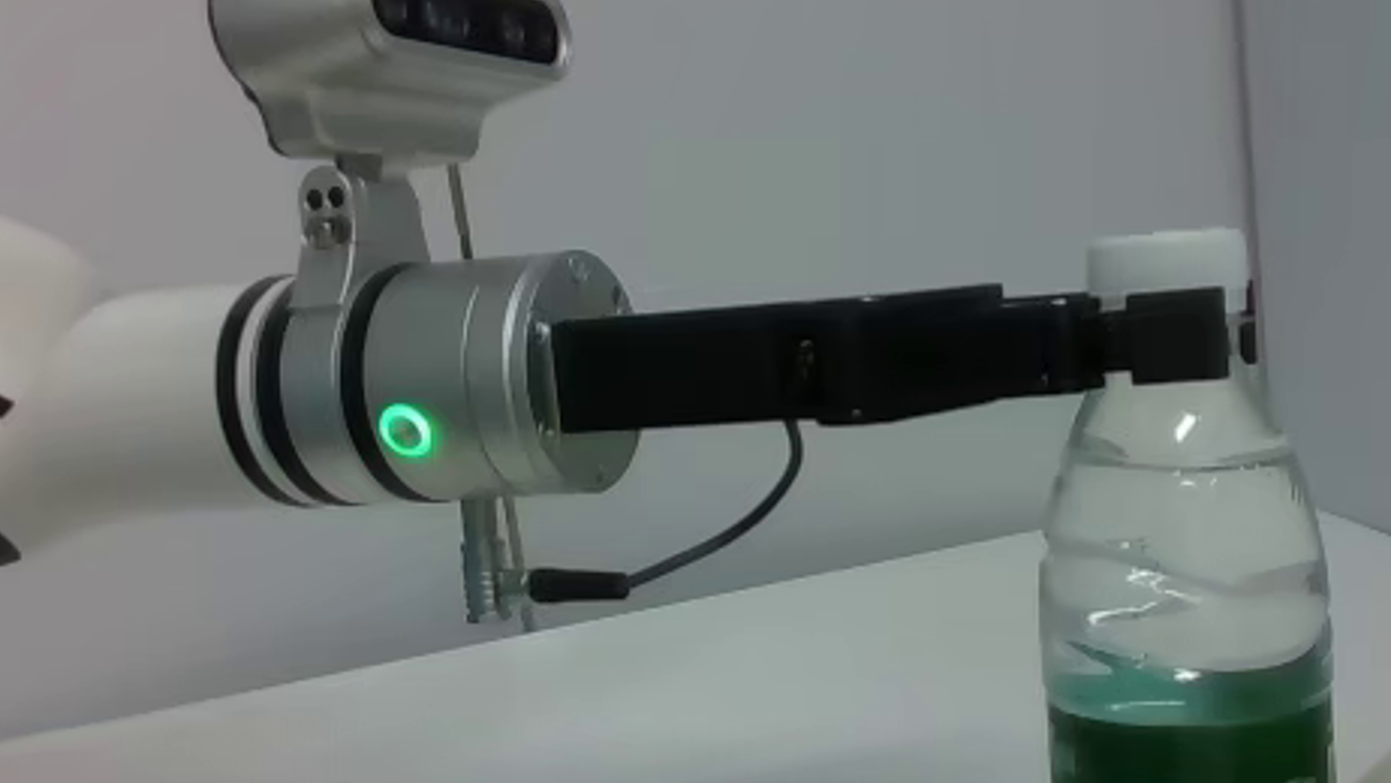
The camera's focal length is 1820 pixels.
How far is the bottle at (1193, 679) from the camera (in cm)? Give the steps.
Actual span ≈ 5.5 cm
Endpoints: (1045, 689), (1330, 671)
Span in the image = sqrt((1330 - 1045)^2 + (689 - 671)^2) = 286 px
Depth = focal length * actual span / span in the image = 1820 * 5.5 / 286 = 35.0 cm
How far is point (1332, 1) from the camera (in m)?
0.754
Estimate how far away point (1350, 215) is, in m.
0.772
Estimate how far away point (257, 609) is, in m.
0.762
